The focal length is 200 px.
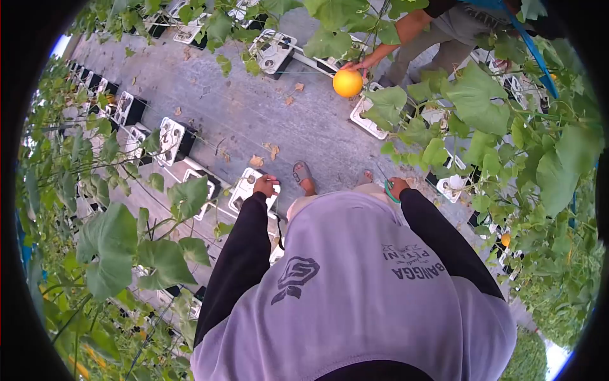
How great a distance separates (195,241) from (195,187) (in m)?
0.20

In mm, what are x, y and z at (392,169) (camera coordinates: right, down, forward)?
(603, -221, 1416)

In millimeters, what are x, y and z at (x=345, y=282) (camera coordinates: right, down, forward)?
(37, 100, 213)

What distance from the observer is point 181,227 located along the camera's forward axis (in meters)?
1.48

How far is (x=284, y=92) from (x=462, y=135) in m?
1.17

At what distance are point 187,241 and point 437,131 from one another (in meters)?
1.00

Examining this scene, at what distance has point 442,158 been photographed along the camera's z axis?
0.58 metres

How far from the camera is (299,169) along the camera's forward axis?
52.34 inches

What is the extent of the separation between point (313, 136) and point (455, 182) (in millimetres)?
1150

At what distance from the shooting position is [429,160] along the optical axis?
591mm

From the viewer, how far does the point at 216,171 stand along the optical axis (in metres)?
1.36

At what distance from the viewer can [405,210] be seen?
1.818ft

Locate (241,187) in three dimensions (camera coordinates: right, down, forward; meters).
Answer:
(-0.453, -0.069, 1.160)

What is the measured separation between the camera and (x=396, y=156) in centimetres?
102.5

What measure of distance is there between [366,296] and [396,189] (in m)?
0.54

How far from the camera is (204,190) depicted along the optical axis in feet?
2.14

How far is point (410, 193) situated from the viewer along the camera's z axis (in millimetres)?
524

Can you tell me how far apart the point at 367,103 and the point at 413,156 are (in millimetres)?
399
